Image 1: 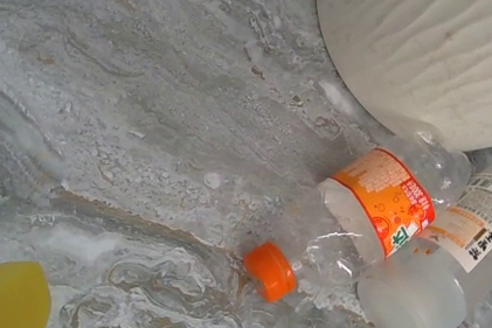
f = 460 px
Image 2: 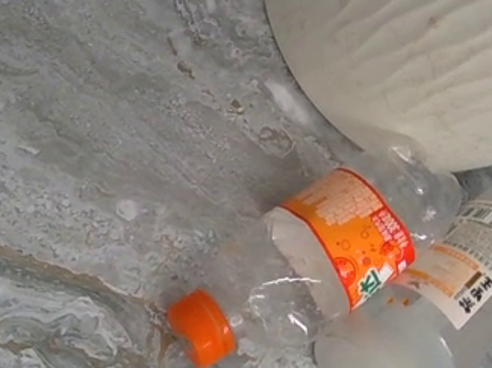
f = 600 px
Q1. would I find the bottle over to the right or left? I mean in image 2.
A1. Right.

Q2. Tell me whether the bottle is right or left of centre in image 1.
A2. Right.

